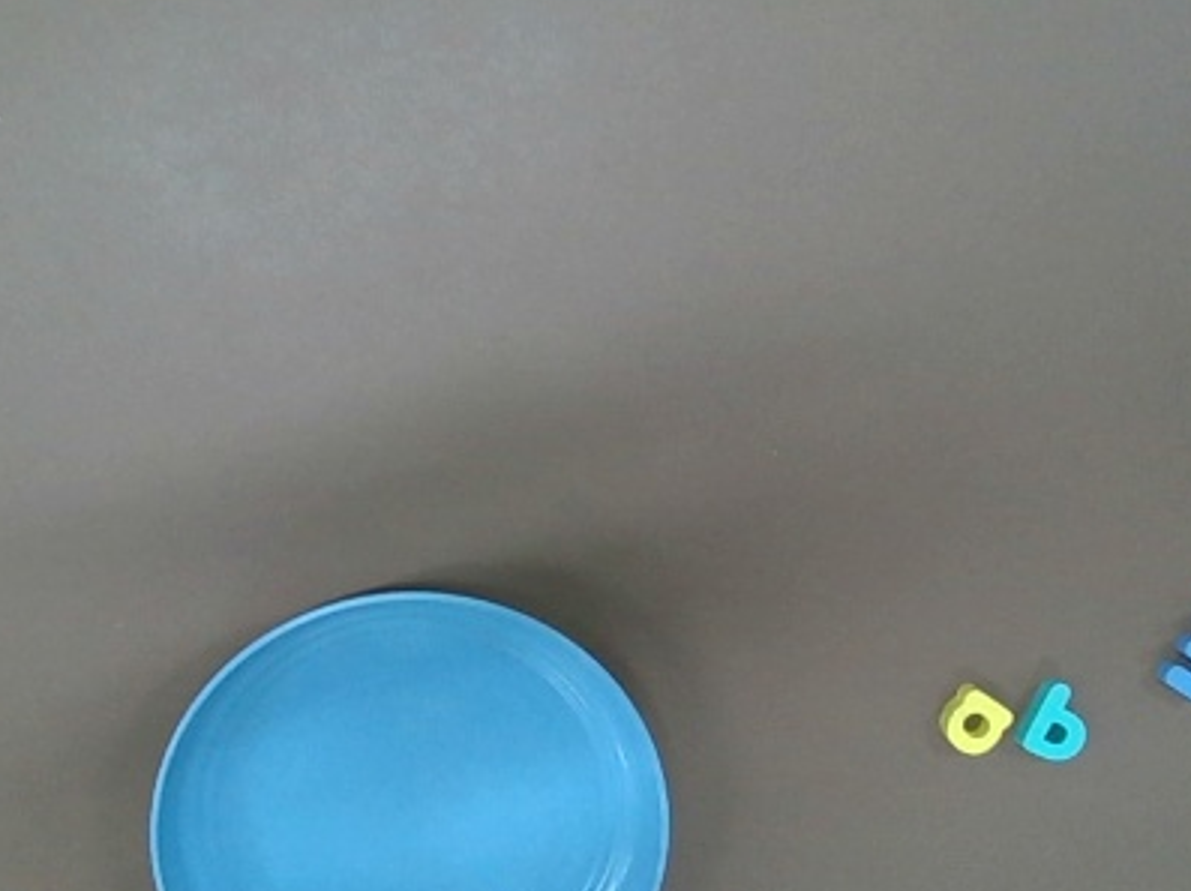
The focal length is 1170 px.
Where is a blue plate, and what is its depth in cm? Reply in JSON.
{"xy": [409, 808], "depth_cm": 46.2}
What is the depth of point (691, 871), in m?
0.481
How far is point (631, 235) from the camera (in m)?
0.431
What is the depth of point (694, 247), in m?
0.433
